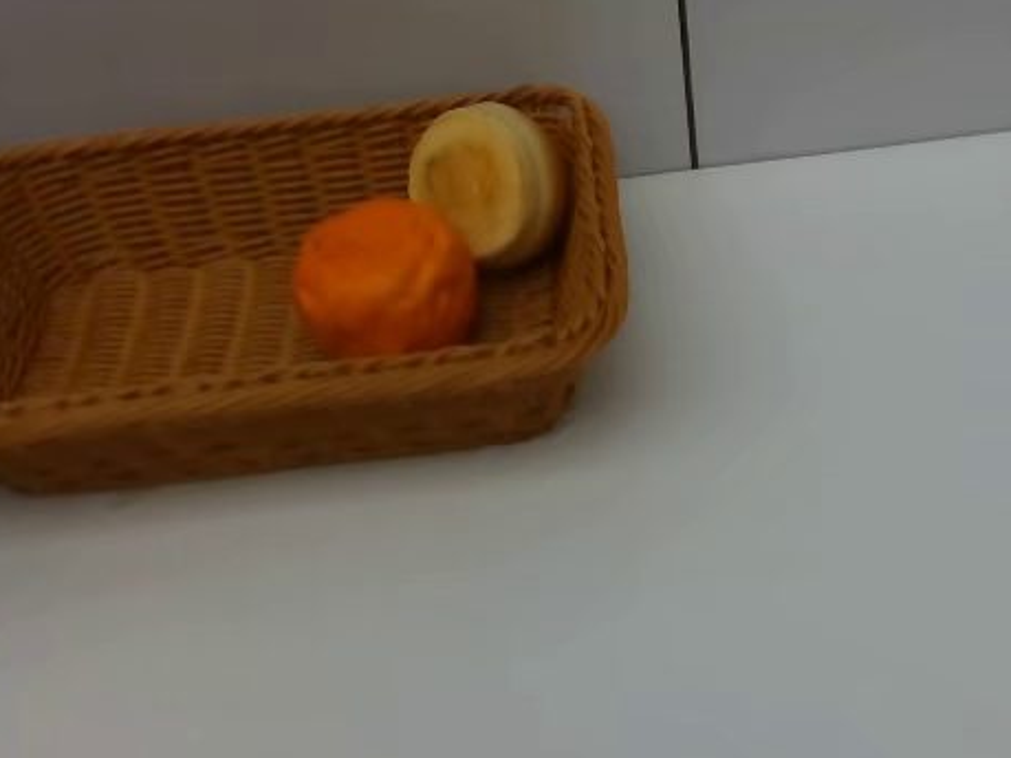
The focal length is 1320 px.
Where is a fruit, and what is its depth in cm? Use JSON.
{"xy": [384, 274], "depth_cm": 52.8}
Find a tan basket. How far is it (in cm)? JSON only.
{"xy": [144, 351], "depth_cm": 59.1}
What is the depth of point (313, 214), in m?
0.626
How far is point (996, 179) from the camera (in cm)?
65.8
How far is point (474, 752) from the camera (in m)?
0.443
